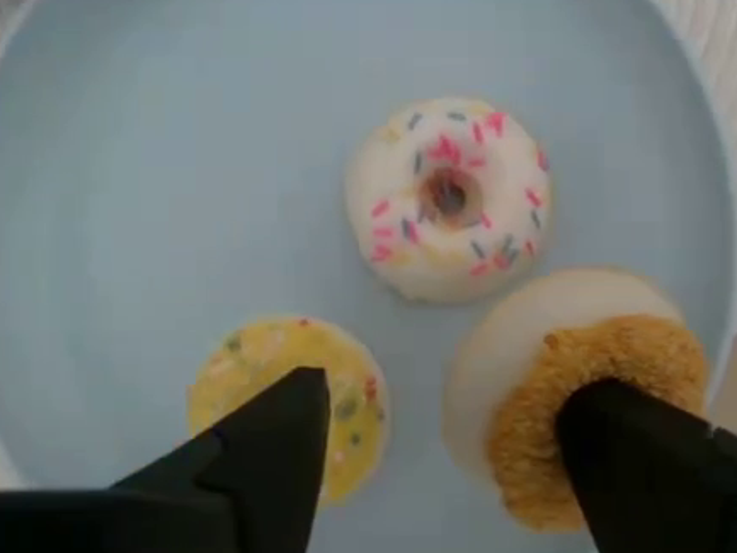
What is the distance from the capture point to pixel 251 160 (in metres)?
0.14

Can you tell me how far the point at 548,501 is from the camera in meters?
0.09

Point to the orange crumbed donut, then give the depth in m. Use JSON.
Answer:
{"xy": [525, 461], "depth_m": 0.092}

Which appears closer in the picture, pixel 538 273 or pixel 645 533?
pixel 645 533

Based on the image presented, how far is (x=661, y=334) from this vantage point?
0.281 feet

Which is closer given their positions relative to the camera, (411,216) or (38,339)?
(411,216)

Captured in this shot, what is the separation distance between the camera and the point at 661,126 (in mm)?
127

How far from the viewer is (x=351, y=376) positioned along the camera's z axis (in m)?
0.12

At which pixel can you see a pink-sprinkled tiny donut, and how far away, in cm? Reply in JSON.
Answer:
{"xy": [448, 198], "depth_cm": 12.7}

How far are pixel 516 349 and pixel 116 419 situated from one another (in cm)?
11.0

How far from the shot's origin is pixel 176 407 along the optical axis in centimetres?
14.5

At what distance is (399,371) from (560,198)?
58 millimetres

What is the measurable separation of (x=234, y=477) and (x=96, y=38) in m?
0.13

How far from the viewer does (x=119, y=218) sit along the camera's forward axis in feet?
0.48

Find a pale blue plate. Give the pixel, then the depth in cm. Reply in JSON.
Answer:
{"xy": [133, 198], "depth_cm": 14.7}

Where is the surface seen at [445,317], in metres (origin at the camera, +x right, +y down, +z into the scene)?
(0.019, 0.010, 0.137)

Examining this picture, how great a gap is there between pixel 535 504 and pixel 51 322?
0.422 feet

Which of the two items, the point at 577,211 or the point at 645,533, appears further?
the point at 577,211

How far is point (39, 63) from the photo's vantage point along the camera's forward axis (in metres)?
0.14

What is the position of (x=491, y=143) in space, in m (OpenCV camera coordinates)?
(0.028, -0.030, 0.124)
